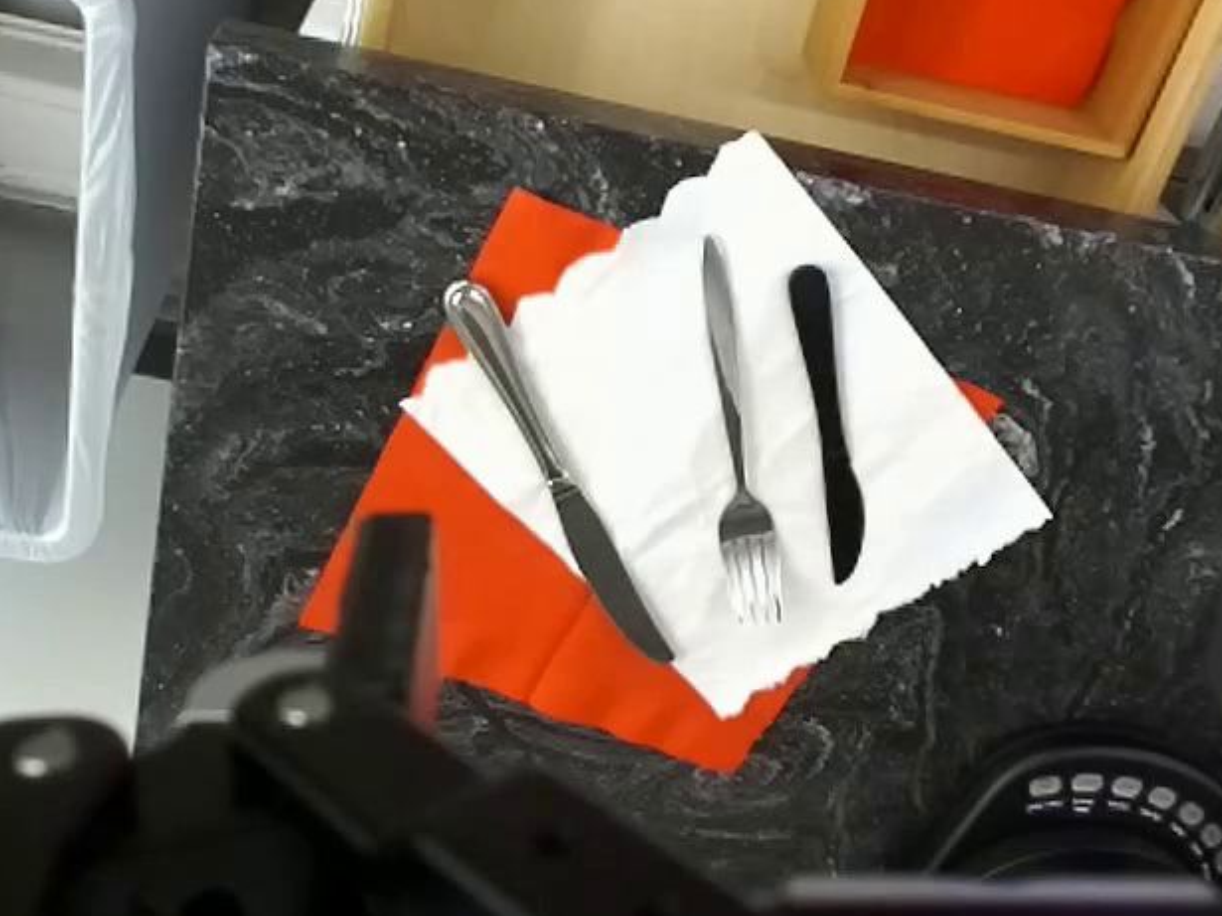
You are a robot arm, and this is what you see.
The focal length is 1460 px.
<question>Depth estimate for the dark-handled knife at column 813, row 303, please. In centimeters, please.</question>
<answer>62.8 centimeters</answer>
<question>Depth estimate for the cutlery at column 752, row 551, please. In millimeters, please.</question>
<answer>693 millimeters</answer>
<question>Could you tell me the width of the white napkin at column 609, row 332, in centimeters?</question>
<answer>16.6 centimeters</answer>
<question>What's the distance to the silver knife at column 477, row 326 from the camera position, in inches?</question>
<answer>24.7 inches</answer>
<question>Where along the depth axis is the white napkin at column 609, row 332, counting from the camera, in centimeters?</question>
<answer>63.3 centimeters</answer>
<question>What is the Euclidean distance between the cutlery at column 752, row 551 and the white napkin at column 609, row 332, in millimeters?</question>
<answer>136 millimeters</answer>
